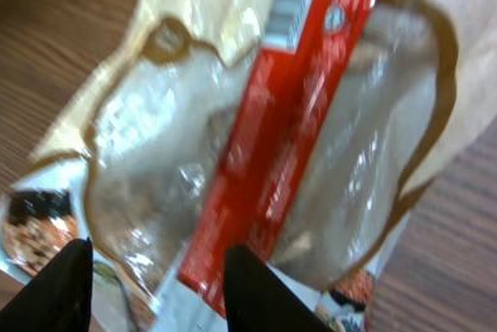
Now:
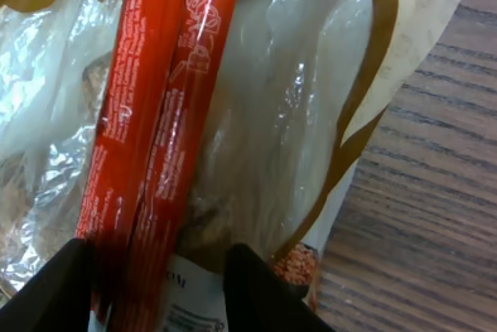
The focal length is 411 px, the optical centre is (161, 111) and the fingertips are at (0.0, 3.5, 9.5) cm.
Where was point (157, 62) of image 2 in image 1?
[276, 122]
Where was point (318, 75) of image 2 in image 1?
[387, 143]
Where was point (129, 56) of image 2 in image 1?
[253, 114]
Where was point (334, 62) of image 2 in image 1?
[401, 135]
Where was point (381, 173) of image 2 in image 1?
[431, 226]
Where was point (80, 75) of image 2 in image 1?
[203, 119]
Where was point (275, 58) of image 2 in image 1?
[358, 127]
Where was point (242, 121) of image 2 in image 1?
[328, 170]
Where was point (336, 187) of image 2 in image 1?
[393, 230]
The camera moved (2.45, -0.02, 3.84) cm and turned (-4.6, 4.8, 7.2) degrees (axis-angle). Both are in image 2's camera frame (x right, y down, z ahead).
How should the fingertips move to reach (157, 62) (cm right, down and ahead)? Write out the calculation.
Match in image 1: (276, 122)
Lens distortion: small
With the camera's turn undone = (276, 122) rotated by (4.6, -4.8, -7.2) degrees = (238, 77)
Parallax in x = 238 - 157 = 81 px
Pixels from centre = 238 - 161 = 77 px
Depth = (focal length * move right - pixels from centre * move ahead) / parallax = (411 * 2.45 - 77 * 3.84) / 81 = (1006.95 - 295.68) / 81 = 711.27 / 81 = 8.8 cm
Right of the camera = (x - centre x) * depth / focal length = (157 - 161) * 8.8 / 411 = -0.1 cm
Down from the camera = (y - centre y) * depth / focal length = (62 - 111) * 8.8 / 411 = -1.0 cm
Offset = (right, down, depth) - fingertips = (-0.1, -1.0, 8.8) - (0.0, 3.5, 9.5) = (-0.1, -4.5, -0.7) cm
Would the fingertips close on that exact spot? no
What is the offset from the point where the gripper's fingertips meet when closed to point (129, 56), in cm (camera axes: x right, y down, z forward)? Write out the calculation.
Match in image 1: (253, 114)
Lens distortion: small
With the camera's turn undone = (253, 114) rotated by (4.6, -4.8, -7.2) degrees = (215, 72)
Parallax in x = 215 - 129 = 86 px
Pixels from centre = 215 - 161 = 54 px
Depth = (focal length * move right - pixels from centre * move ahead) / parallax = (411 * 2.45 - 54 * 3.84) / 86 = (1006.95 - 207.36) / 86 = 799.59 / 86 = 9.3 cm
Right of the camera = (x - centre x) * depth / focal length = (129 - 161) * 9.3 / 411 = -0.7 cm
Down from the camera = (y - centre y) * depth / focal length = (56 - 111) * 9.3 / 411 = -1.2 cm
Offset = (right, down, depth) - fingertips = (-0.7, -1.2, 9.3) - (0.0, 3.5, 9.5) = (-0.7, -4.7, -0.2) cm
Would the fingertips close on that exact spot? no
